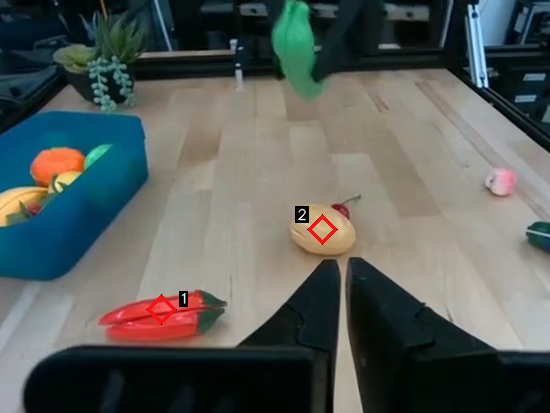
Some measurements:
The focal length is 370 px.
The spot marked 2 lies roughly 199 millimetres from the fingertips.
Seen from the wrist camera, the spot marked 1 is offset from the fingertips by 109 millimetres left.
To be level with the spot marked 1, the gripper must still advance 114 millimetres.
